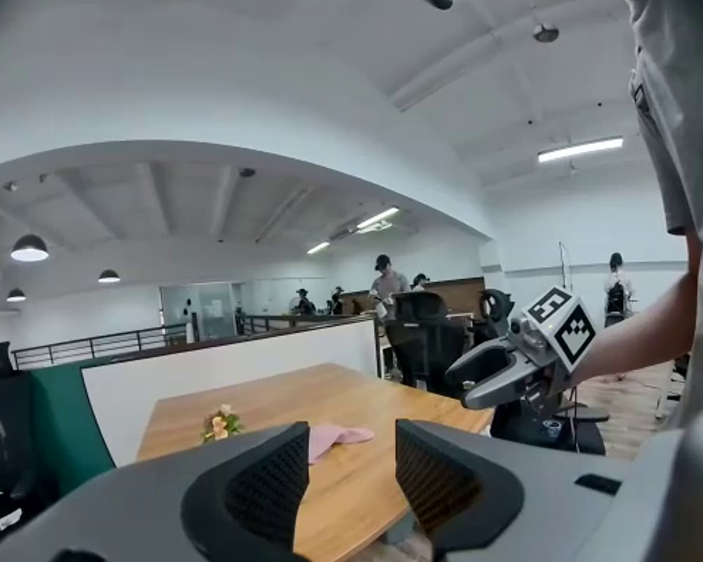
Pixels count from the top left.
Is the camera more than 2 feet away from point <410, 306>?
[a] Yes
[b] No
Answer: a
Give me the range from the camera to point <538, 265>.
[a] 10.8 feet
[b] 5.1 feet
Answer: a
Distance, point <497, 281> to point <255, 473>?
[a] 28.1 feet
[b] 8.9 feet
[c] 5.0 feet
[d] 15.8 feet
Answer: d
